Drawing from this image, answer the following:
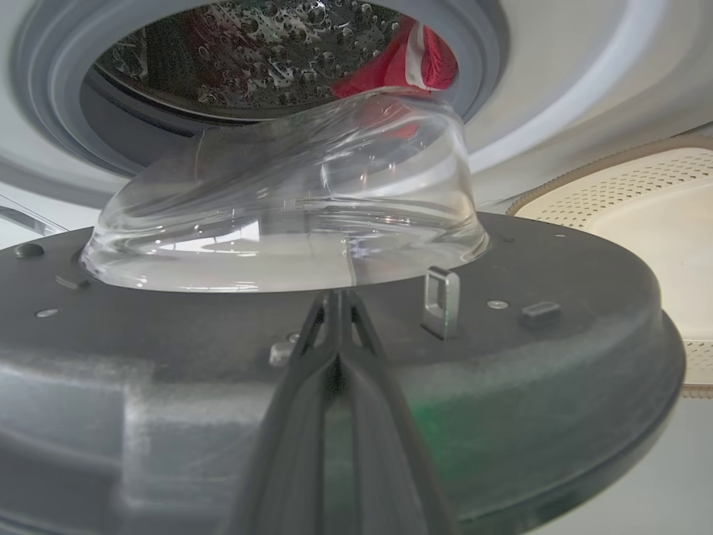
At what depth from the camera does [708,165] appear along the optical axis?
0.327 metres

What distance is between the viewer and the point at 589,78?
26.9 centimetres

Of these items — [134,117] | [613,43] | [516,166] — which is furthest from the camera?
[516,166]

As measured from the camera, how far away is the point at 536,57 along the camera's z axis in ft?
0.819

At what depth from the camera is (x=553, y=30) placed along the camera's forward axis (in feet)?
0.738

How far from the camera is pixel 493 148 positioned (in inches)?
15.13

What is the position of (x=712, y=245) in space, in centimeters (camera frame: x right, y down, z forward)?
(38.3, -2.3, 41.9)

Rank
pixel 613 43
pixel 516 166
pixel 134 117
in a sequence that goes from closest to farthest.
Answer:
1. pixel 613 43
2. pixel 134 117
3. pixel 516 166

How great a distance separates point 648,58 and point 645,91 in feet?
0.138

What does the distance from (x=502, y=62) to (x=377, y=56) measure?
0.155m

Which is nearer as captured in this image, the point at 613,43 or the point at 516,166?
the point at 613,43

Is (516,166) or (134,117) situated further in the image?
(516,166)

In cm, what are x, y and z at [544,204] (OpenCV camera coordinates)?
(22.0, -7.3, 45.9)

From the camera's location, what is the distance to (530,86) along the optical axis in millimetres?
285

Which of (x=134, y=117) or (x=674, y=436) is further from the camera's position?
(x=674, y=436)

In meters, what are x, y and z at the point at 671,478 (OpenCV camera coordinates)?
(0.372, 0.248, 0.434)

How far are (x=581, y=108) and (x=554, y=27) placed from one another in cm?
9.5

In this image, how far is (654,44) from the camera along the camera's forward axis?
0.217 metres

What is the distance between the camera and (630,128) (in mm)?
321

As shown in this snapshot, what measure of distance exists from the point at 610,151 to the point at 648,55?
0.164 m

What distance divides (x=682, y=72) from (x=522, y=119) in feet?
0.361

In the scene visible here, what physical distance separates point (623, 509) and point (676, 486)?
8.4cm

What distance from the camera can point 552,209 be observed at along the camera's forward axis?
18.14 inches
